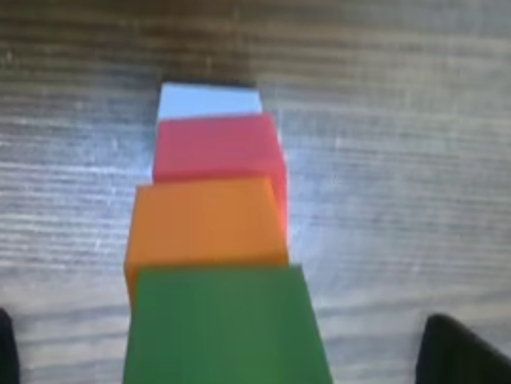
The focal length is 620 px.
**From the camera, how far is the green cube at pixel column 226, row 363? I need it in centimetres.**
I'd say 8.1 cm.

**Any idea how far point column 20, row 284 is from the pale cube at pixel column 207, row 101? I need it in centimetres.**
I get 8.3 cm.

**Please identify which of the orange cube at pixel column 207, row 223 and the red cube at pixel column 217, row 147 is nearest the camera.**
That's the orange cube.

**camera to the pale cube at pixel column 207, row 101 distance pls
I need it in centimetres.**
It's roughly 16.1 cm from the lens.

